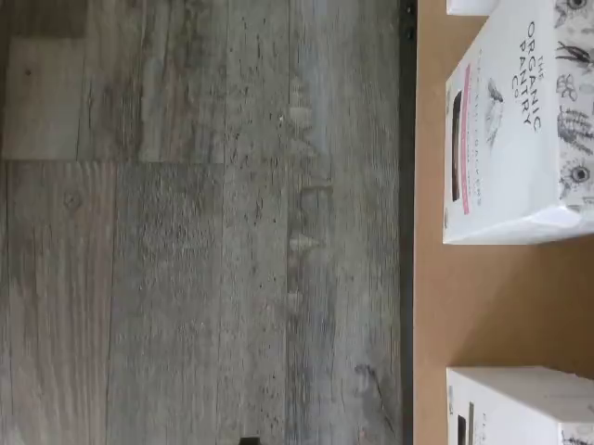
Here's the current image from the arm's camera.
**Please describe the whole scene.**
The view looks down on a greyish floor with a wood-plank look, which fills most of the picture. Along the right side is a brown surface with a dark edge, holding white cartons that are partly cut off by the frame.

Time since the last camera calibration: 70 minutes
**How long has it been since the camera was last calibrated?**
70 minutes

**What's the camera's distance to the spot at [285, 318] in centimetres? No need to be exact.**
approximately 47cm

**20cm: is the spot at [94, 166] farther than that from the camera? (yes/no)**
yes

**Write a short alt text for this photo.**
White printed cartons sit on a brown surface beside a grey wood-plank floor, seen from above.

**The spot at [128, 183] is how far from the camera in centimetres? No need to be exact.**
approximately 47cm

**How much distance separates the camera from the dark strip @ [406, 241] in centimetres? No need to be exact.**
approximately 47cm

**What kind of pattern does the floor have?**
Weathered wood-grain planks

